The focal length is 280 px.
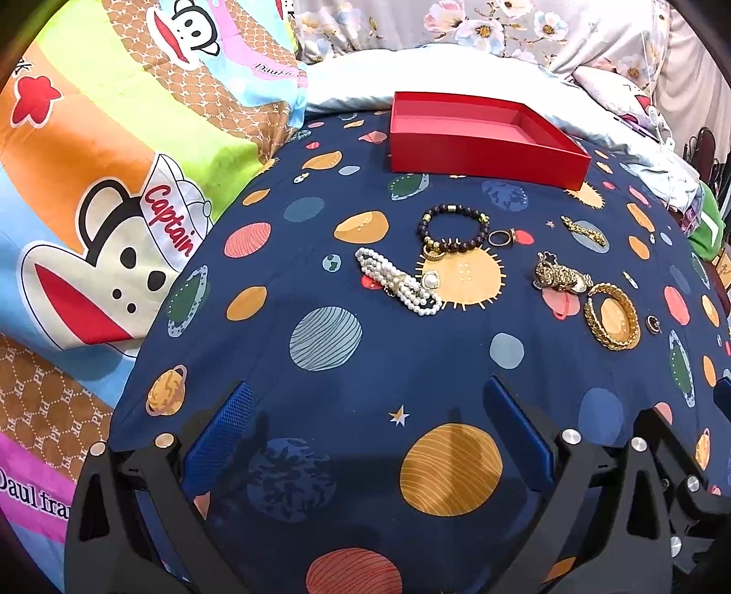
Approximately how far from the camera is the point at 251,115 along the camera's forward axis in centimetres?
36.7

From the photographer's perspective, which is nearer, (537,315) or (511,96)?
(537,315)

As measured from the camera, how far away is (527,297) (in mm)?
181

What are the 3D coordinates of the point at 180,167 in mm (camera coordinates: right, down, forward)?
(-190, -132, 220)

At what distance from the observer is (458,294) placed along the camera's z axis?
7.42 inches

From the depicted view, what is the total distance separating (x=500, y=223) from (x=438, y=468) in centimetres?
20.7

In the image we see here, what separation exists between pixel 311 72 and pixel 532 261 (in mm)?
883

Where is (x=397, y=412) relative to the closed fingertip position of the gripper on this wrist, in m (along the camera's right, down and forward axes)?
(0.018, 0.028, 0.013)

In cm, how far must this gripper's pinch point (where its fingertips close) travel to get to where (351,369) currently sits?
3.3

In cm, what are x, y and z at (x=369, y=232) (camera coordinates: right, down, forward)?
(0.3, -5.4, 23.0)

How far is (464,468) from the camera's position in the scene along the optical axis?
12.0cm

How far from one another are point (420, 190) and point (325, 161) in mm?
140

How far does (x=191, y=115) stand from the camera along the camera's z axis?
0.265m

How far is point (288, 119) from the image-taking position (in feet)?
1.407

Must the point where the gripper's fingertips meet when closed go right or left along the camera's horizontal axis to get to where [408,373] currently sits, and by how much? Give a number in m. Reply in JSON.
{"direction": "right", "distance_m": 0.025}

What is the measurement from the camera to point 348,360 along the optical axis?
0.540ft

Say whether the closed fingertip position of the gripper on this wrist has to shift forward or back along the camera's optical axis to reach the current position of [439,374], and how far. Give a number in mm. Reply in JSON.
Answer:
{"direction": "forward", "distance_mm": 24}

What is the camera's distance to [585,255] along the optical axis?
0.655 feet

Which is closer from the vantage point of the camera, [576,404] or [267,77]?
[576,404]

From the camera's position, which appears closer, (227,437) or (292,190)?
(227,437)

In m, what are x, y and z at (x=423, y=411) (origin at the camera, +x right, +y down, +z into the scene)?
(0.032, 0.062, 0.143)

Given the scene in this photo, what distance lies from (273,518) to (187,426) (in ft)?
0.279

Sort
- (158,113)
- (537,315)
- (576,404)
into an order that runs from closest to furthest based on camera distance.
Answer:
(576,404), (537,315), (158,113)

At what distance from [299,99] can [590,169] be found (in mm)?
529

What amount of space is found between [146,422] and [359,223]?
237 millimetres

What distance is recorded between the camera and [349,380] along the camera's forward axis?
6.19 inches

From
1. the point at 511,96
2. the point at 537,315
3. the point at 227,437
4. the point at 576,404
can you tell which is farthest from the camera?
the point at 511,96
